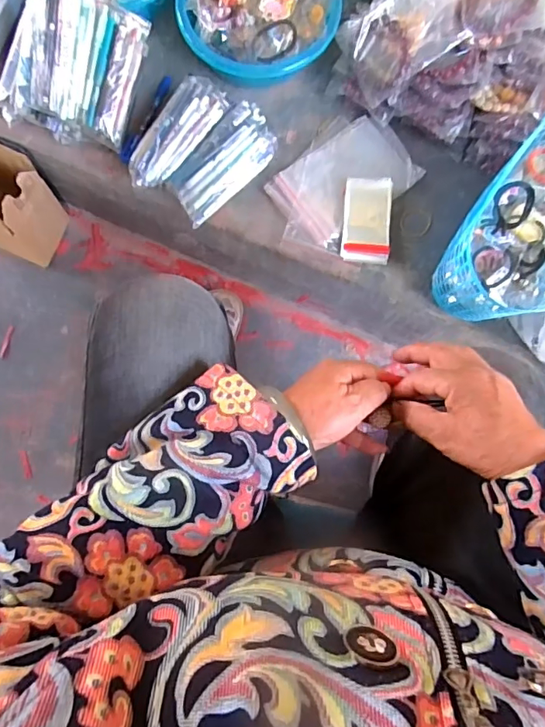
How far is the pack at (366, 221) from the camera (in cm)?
69.6
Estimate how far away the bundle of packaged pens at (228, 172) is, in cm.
68.5
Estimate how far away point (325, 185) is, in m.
0.696
